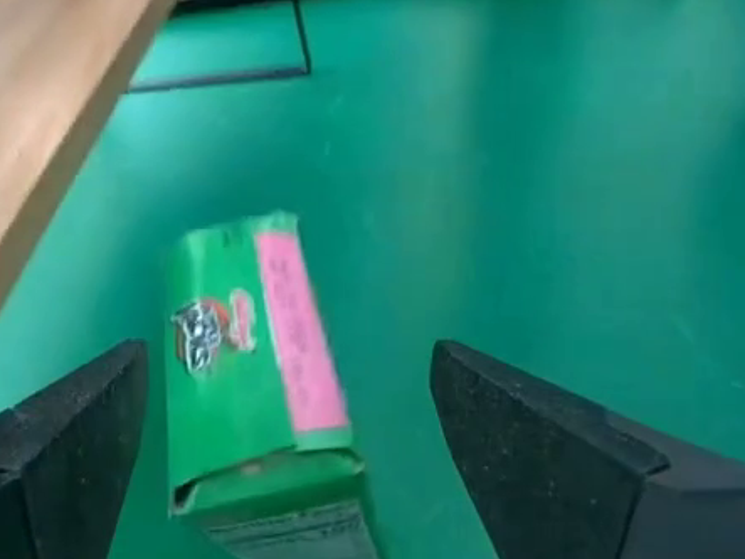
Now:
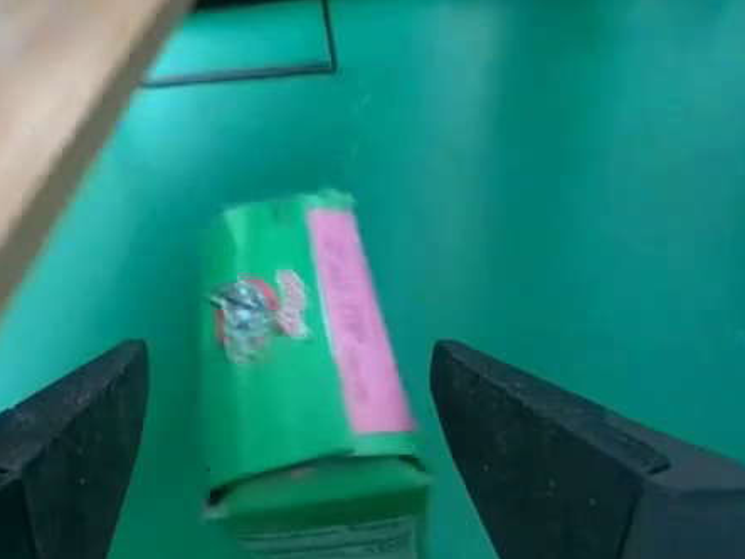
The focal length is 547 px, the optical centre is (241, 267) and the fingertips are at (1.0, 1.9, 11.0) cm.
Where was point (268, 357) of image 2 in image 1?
[221, 368]
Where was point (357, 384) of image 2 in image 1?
[299, 389]
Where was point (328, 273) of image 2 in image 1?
[274, 292]
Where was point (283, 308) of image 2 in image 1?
[234, 325]
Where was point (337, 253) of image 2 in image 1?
[281, 274]
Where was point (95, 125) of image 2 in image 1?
[75, 143]
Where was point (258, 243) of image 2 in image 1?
[212, 266]
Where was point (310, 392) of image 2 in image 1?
[258, 397]
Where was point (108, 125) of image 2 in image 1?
[91, 139]
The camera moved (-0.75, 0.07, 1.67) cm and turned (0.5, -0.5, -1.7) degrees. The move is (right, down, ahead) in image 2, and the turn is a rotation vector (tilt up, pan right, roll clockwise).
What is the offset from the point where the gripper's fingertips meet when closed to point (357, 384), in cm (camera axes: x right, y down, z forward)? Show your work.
Match in image 1: (299, 389)
Lens distortion: small
With the camera's turn undone = (299, 389) rotated by (-0.5, 0.5, 1.7) degrees = (300, 396)
Shift in x = 300 - 357 = -57 px
Pixels from centre = 300 - 241 = 59 px
Depth = (focal length · move right - pixels from centre · move ahead) / shift = (547 · (-0.75) - 59 · 1.67) / (-57) = (-410.25 - 98.53) / (-57) = -508.78 / (-57) = 8.9 cm
Right of the camera = (x - centre x) · depth / focal length = (357 - 241) · 8.9 / 547 = 1.9 cm
Down from the camera = (y - centre y) · depth / focal length = (384 - 267) · 8.9 / 547 = 1.9 cm
Offset = (right, down, depth) - fingertips = (1.9, 1.9, 8.9) - (1.0, 1.9, 11.0) = (0.9, 0.0, -2.1) cm
Would the fingertips close on that exact spot? yes
